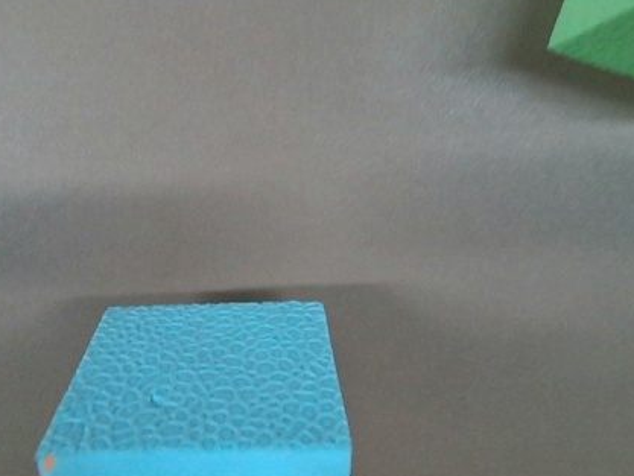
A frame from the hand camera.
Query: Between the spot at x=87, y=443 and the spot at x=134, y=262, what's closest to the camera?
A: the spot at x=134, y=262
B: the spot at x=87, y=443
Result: B
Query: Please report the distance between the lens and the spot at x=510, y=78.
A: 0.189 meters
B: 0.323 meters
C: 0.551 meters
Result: A
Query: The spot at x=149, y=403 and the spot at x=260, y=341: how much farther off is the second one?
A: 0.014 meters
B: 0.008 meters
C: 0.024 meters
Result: C
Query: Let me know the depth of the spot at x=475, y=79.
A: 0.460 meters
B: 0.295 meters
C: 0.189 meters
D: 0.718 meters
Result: C
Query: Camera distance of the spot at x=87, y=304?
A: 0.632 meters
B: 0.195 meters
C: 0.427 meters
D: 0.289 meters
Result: B
